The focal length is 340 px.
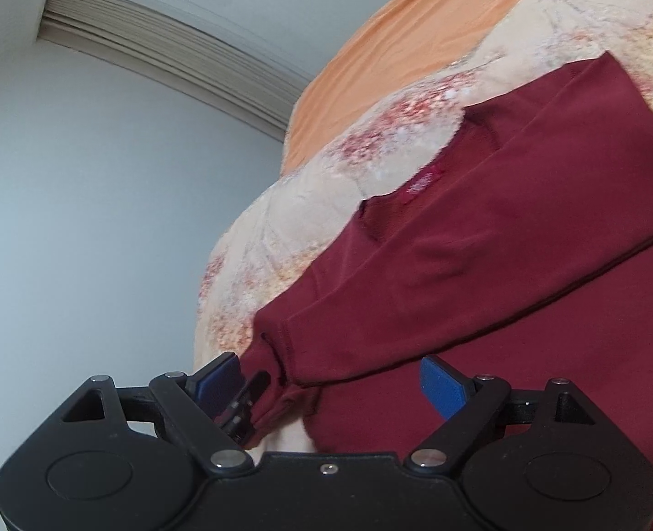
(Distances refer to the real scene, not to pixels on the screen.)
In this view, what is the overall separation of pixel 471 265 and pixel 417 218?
0.074 m

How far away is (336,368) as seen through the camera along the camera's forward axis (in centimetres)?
32.9

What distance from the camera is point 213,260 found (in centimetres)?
65.5

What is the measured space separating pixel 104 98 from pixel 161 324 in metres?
1.501

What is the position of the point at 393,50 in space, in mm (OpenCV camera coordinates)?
(169, -555, 740)

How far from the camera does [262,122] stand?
2.373 m

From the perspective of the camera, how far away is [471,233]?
25.7 cm

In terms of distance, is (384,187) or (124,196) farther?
(124,196)

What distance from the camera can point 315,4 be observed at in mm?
1715

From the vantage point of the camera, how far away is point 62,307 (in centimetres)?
107.0

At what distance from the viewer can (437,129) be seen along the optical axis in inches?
12.60

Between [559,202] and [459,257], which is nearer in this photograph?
[559,202]

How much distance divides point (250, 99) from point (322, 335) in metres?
2.320

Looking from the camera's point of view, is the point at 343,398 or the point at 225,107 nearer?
the point at 343,398

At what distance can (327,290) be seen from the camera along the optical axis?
0.379 metres

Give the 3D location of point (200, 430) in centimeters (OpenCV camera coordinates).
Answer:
(-2.6, 3.4, 6.2)

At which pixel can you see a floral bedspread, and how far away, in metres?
[280,237], 0.494 metres

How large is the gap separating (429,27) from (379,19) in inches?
12.22
